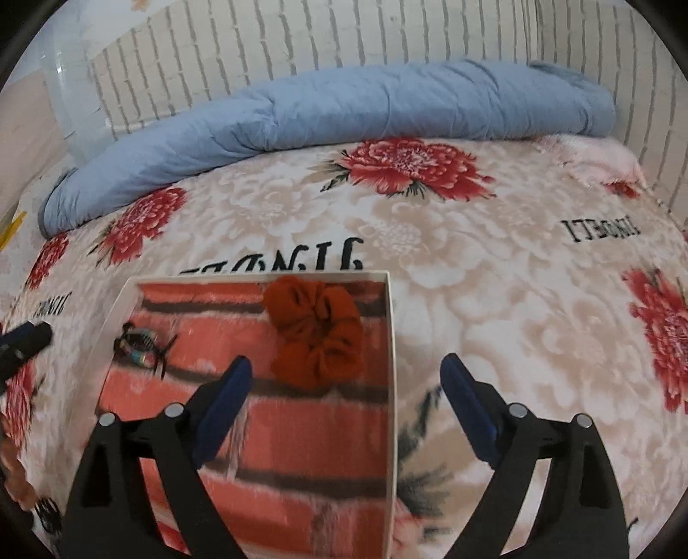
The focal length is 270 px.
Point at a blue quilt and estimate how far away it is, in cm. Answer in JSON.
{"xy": [467, 99], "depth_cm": 44.1}
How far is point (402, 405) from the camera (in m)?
0.189
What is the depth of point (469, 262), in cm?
26.0
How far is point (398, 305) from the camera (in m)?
0.247
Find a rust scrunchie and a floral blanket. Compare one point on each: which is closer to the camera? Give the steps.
Rust scrunchie: at (316, 319), depth: about 20.3 cm
Floral blanket: at (536, 261), depth: about 25.3 cm
Comparison: 20.3 < 25.3
Closer to the camera: rust scrunchie
